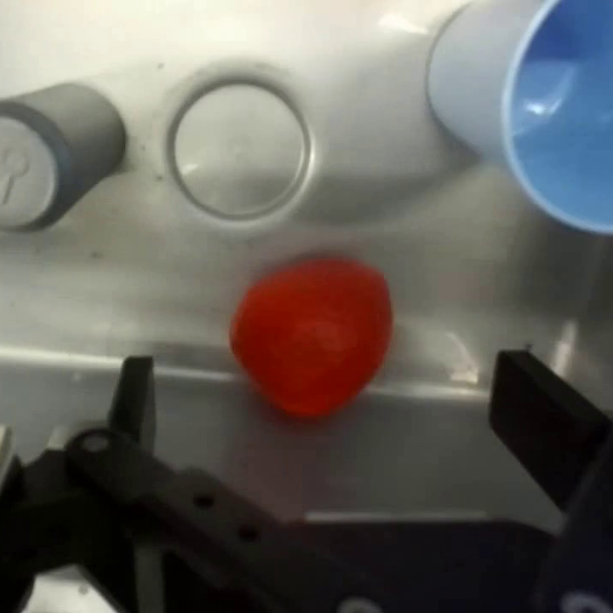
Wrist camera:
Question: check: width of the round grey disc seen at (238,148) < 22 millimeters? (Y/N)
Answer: N

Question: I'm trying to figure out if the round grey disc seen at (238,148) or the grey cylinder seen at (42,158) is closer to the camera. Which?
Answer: the grey cylinder

